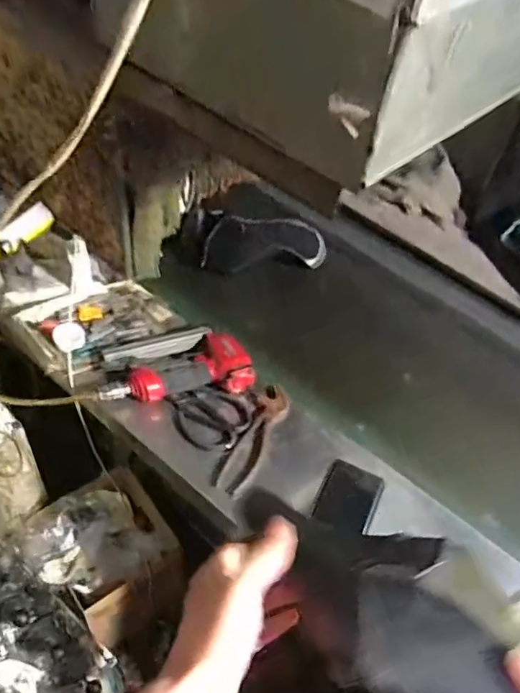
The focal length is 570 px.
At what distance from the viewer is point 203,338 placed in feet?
2.977

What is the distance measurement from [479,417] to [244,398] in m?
0.418

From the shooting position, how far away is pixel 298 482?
77.1 cm

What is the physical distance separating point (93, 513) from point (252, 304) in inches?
20.87

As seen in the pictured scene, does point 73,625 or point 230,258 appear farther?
point 230,258

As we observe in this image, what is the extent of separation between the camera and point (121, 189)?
908 millimetres

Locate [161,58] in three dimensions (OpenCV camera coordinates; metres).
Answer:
(-0.113, -0.311, 0.712)

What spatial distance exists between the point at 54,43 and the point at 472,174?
796mm

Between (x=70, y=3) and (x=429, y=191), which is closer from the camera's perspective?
(x=70, y=3)

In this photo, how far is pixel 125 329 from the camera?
3.061 feet

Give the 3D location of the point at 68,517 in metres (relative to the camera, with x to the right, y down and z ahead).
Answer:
(-0.387, 0.344, 1.085)

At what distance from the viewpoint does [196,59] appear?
2.257 feet

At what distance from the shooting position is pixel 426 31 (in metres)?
0.546

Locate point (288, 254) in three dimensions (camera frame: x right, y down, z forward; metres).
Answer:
(0.051, -0.162, 1.144)

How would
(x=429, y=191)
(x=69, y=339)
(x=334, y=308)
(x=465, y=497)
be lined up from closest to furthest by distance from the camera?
(x=69, y=339), (x=465, y=497), (x=334, y=308), (x=429, y=191)

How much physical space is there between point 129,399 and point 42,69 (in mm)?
470

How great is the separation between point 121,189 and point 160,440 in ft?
1.259

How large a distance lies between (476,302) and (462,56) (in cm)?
51.5

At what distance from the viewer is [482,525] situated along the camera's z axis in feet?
2.783

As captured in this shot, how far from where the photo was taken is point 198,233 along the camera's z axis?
3.655 ft

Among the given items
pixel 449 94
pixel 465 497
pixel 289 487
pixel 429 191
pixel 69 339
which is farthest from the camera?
pixel 429 191

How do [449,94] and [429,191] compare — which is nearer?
[449,94]

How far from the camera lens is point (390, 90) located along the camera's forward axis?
56.1 cm
